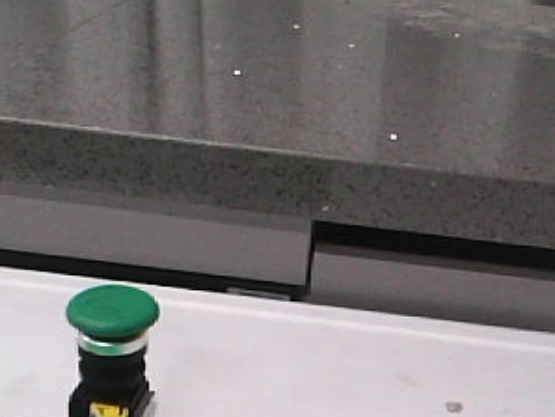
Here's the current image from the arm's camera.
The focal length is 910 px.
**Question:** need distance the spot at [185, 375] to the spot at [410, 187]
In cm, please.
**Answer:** 16.1 centimeters

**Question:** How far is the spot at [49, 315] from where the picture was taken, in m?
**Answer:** 0.516 meters

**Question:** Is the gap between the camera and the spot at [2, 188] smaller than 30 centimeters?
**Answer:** nope

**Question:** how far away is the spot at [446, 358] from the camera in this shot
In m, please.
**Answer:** 0.506 meters

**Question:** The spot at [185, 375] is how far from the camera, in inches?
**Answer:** 18.6 inches

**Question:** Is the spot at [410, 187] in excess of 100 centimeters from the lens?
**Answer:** nope

